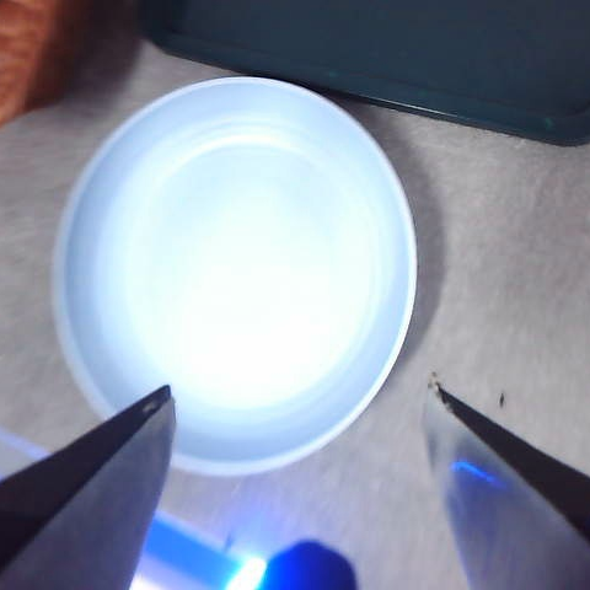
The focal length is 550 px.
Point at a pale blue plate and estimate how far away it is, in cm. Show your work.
Location: (95, 357)
Edge pixels: (84, 171), (388, 375)
Span in the image = √((388 - 84)² + (375 - 171)²) = 366 px
True span ≈ 19.7 cm
Distance from the camera = focal length · true span / span in the image = 550 · 19.7 / 366 = 29.6 cm
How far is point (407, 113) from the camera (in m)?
0.284
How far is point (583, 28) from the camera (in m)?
0.258
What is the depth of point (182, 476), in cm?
31.3
